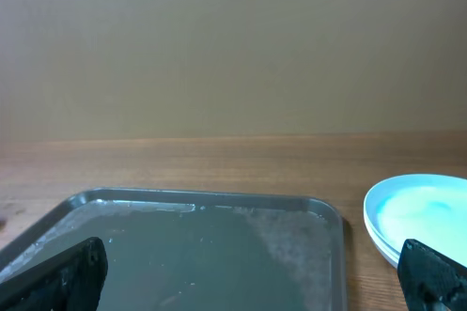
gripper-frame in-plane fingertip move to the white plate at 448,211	23.6 cm right / 16.0 cm down.
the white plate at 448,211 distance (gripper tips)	36.5 cm.
